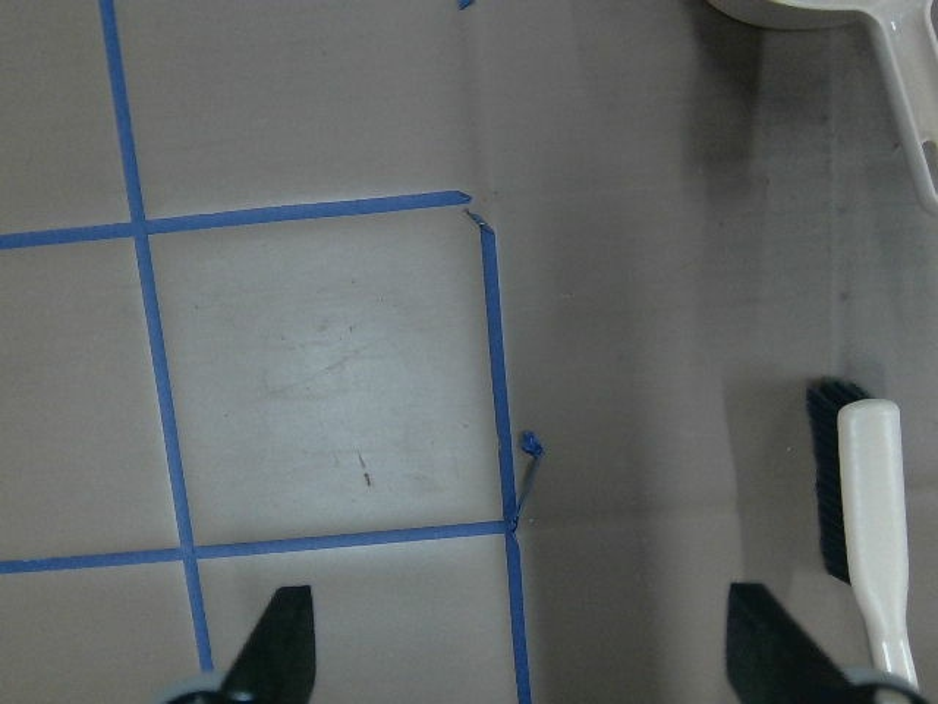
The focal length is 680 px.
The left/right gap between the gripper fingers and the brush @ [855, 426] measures 22.8 centimeters right.
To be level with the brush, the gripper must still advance 27.2 centimeters.
